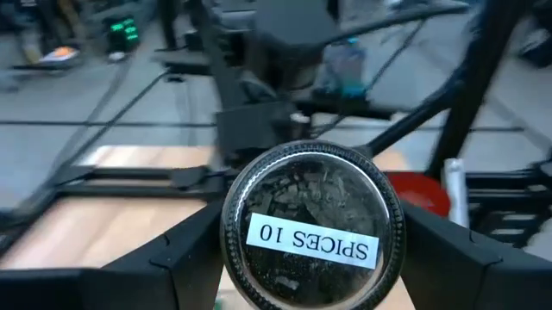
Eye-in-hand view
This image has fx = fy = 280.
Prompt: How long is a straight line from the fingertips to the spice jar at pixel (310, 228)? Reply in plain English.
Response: My estimate: 26 mm.

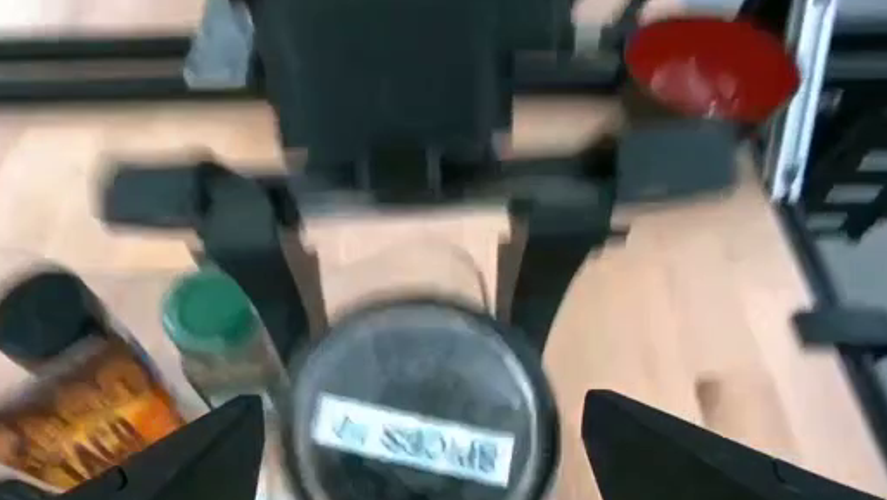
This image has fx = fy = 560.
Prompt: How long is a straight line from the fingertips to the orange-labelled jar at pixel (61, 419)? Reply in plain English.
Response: My estimate: 180 mm.

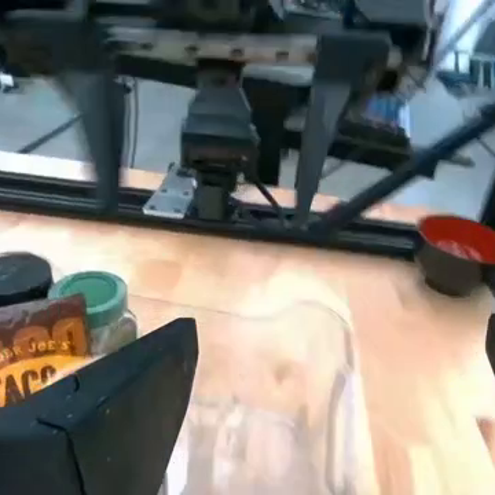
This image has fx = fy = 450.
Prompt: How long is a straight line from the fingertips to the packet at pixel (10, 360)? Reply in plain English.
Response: My estimate: 216 mm.

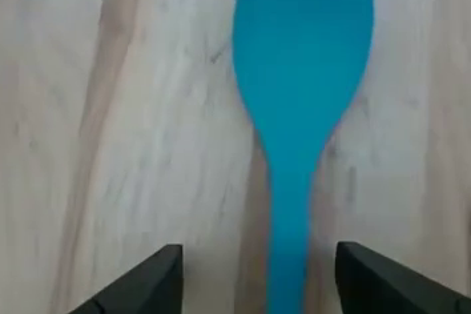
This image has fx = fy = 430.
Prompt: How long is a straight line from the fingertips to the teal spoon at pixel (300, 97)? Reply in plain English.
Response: My estimate: 42 mm.

